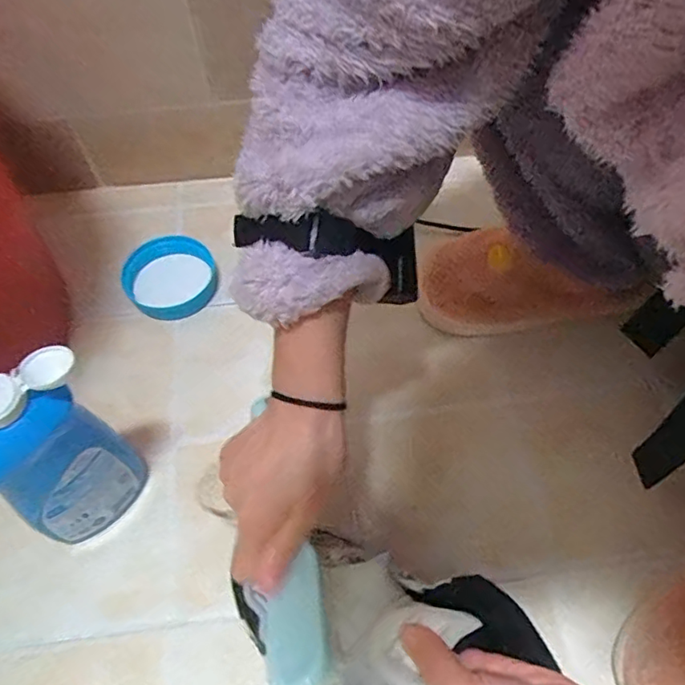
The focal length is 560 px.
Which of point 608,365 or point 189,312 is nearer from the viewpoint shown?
point 608,365

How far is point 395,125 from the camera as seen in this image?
28.4 centimetres

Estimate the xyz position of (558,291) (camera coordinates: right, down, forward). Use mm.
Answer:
(209, -49, 537)

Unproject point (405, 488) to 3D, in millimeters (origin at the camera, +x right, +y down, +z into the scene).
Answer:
(57, 132, 500)

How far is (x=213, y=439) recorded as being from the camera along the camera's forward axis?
0.511m

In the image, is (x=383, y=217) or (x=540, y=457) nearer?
(x=383, y=217)

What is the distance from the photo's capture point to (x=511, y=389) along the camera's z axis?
53.1 centimetres

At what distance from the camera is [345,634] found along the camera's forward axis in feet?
1.020

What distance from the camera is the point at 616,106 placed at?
0.215 meters

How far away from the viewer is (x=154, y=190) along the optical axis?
0.678 metres

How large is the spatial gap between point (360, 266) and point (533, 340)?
0.925ft

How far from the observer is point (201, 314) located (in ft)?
1.915

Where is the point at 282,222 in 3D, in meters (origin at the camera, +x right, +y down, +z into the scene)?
(-0.034, -0.068, 0.316)

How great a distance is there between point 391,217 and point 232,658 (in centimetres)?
34.5

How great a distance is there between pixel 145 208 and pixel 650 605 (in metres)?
0.640

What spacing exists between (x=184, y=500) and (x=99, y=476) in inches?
3.34

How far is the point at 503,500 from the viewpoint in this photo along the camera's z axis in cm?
49.7

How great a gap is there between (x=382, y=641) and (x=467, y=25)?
1.012 ft

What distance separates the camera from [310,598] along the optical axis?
1.011 ft

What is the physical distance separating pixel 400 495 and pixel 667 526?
0.720 feet

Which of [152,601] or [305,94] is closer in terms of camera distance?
[305,94]

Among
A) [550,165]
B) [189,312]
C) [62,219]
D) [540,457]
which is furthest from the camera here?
[62,219]

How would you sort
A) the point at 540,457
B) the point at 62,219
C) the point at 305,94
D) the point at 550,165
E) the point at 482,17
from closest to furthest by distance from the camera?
the point at 482,17 → the point at 305,94 → the point at 550,165 → the point at 540,457 → the point at 62,219
